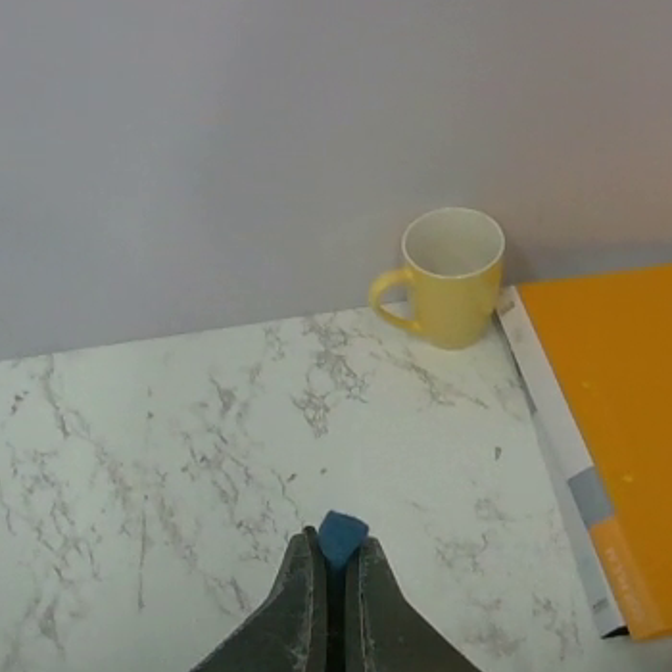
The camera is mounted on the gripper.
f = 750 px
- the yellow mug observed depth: 63.5 cm
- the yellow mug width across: 8.6 cm
